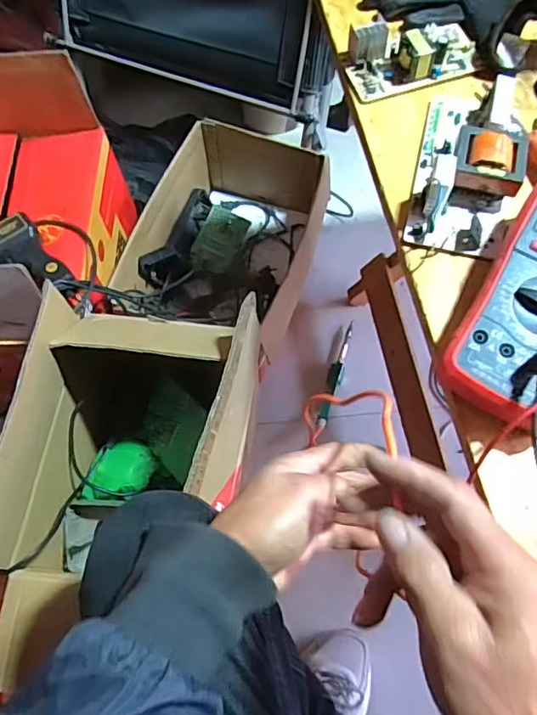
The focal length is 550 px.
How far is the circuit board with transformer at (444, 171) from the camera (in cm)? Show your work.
Opposite edges: (501, 75), (464, 254)
Real size ≈ 15.1 cm
Apparent size = √((501 − 464)² + (254 − 75)²) = 183 px
Distance from the camera = focal length × real size ÷ apparent size = 550 × 15.1 ÷ 183 = 45.4 cm
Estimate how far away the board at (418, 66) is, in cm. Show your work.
Opposite edges: (346, 77), (473, 43)
Real size ≈ 12.2 cm
Apparent size = √((473 − 346)² + (77 − 43)²) = 131 px
Distance from the camera = focal length × real size ÷ apparent size = 550 × 12.2 ÷ 131 = 51.2 cm
